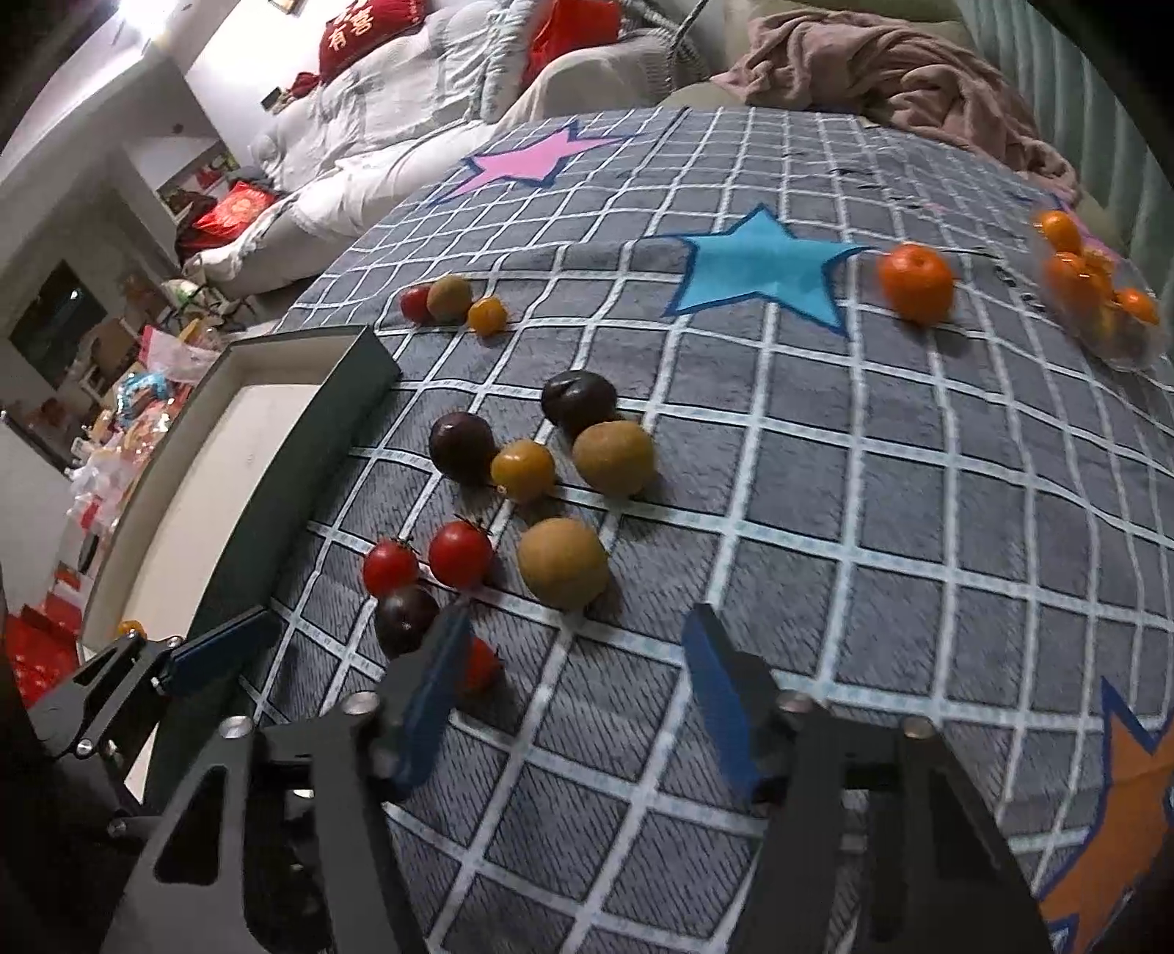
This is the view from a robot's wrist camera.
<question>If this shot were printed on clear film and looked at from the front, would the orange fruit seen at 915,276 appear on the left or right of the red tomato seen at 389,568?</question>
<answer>Right.</answer>
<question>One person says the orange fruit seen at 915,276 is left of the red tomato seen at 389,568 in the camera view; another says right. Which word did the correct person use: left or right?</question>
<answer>Right.</answer>
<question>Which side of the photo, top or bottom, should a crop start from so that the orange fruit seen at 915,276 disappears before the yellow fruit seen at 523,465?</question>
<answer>Top.</answer>
